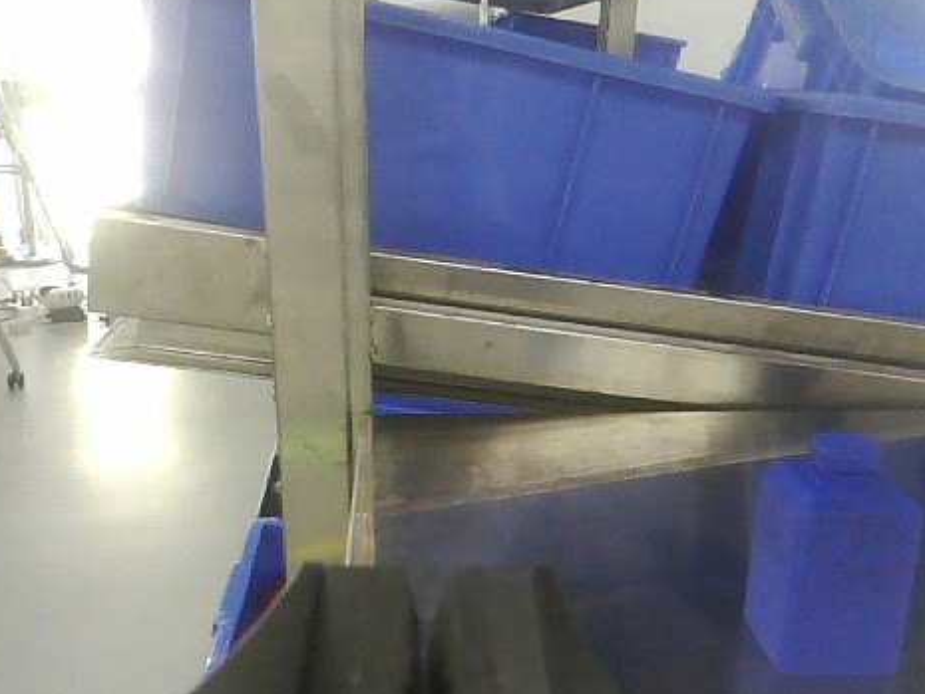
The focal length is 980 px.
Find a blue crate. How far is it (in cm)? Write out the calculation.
Position in the image: (898, 209)
Edge pixels: (892, 313), (921, 106)
Apparent size = √((921 - 892)² + (313 - 106)²) = 209 px
Real size ≈ 14.6 cm
Depth = focal length · real size / apparent size = 980 · 14.6 / 209 = 68.5 cm
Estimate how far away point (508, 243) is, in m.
0.74
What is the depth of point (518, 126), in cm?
71.5
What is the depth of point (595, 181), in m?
0.74
